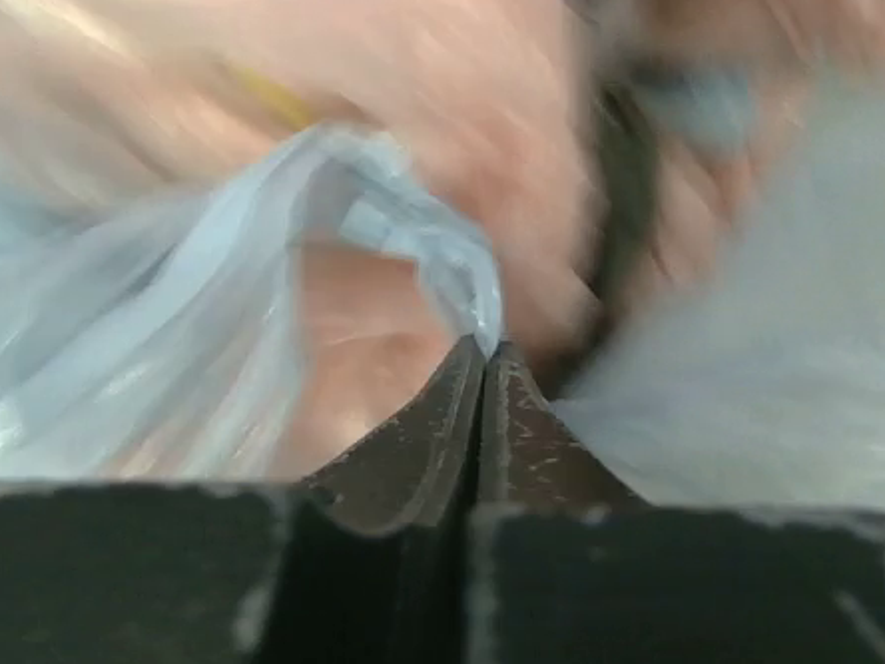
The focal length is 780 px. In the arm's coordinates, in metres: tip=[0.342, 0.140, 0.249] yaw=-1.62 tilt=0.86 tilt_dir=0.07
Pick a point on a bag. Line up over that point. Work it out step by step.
Bag: pixel (846, 363)
Where the gripper would land: (578, 290)
Offset right in the image ≈ 0.121 m
Offset up in the image ≈ -0.030 m
Image right, in the arm's axes = (cos(yaw), sin(yaw)) = (cos(-1.62), sin(-1.62)) = (-0.049, -0.999)
Image up, in the arm's axes = (-sin(yaw), cos(yaw)) = (0.999, -0.049)
Move = offset right × image right + offset up × image up = 0.121 × (-0.049, -0.999) + (-0.030) × (0.999, -0.049) = (-0.036, -0.119) m
New position = tip + move = (0.342, 0.140) + (-0.036, -0.119) = (0.306, 0.021) m
Distance to move = √((-0.036)² + (-0.119)²) = 0.124 m
Lined up before the move (within 0.02 m)? 0.124 ≥ 0.02, so no
